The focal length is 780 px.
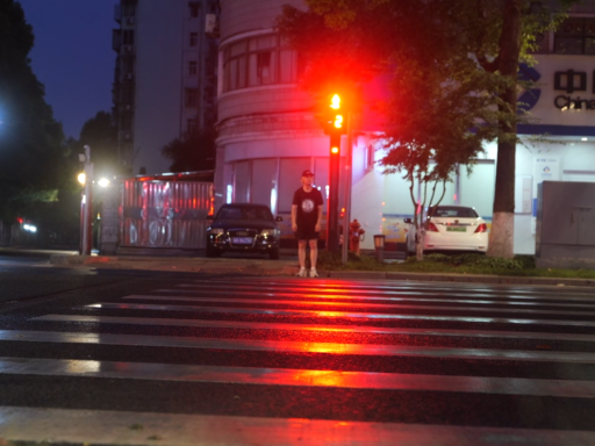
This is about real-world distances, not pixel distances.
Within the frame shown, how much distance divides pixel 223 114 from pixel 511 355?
1079 inches

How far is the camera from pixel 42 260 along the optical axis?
1959 centimetres

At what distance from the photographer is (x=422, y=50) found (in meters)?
19.3

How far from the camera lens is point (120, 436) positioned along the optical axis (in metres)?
3.68

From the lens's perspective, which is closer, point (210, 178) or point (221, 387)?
point (221, 387)

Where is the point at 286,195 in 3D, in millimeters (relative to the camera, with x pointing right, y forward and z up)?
(-423, 29829, 1046)

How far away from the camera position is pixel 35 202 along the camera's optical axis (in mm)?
66471

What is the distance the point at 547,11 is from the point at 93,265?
1343 centimetres

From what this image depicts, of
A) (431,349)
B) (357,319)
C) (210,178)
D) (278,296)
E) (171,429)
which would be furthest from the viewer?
(210,178)

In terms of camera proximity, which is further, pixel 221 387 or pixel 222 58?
pixel 222 58

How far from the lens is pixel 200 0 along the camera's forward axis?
215ft

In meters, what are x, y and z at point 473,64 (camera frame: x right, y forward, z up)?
(4.46, 19.71, 4.02)

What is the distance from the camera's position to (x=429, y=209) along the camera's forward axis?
21.3m

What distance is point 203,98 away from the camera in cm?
6526

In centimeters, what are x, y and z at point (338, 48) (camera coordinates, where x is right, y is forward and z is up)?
(106, 2006, 451)

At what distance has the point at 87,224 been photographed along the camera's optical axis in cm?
1880

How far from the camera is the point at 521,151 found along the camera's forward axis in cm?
2836

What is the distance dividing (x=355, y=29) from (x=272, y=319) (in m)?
13.2

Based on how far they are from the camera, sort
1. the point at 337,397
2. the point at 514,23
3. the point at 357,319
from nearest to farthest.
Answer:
the point at 337,397, the point at 357,319, the point at 514,23

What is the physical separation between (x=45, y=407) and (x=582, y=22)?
30034mm

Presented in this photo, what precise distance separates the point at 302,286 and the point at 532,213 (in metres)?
18.1

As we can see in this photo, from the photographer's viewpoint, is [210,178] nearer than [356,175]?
No

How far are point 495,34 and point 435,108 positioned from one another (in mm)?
3524
